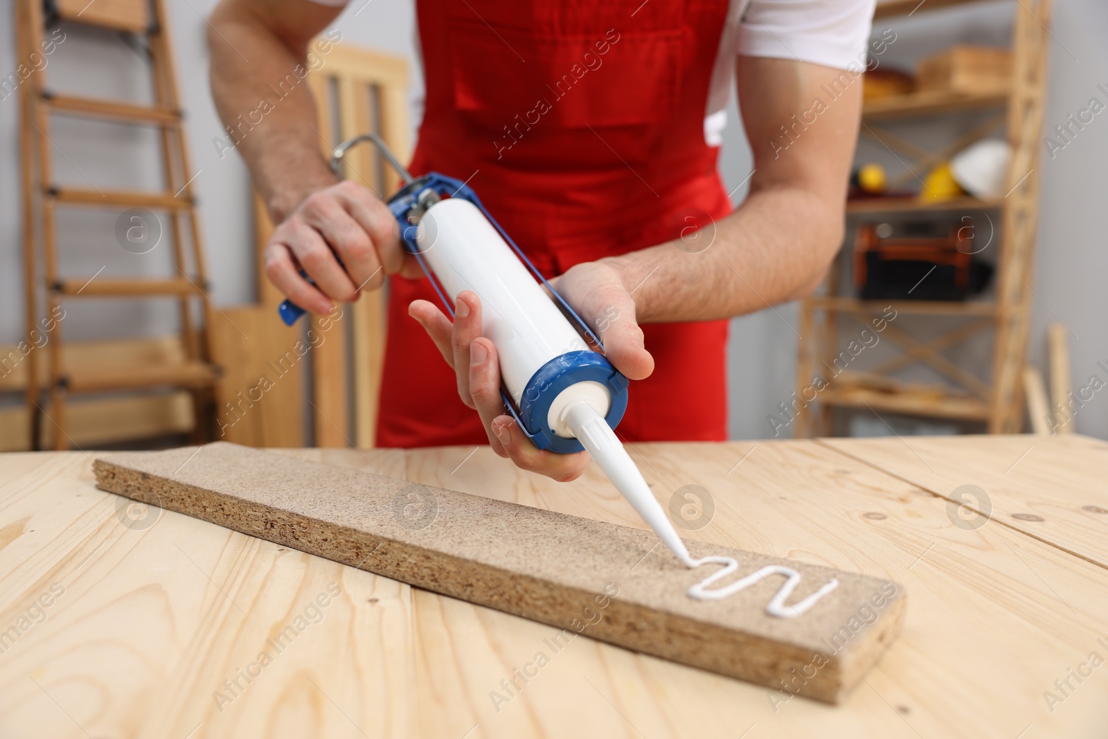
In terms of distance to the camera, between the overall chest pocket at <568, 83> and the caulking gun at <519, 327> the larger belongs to the overall chest pocket.
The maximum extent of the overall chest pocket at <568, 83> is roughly 164 mm.
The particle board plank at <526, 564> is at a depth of 444 mm.
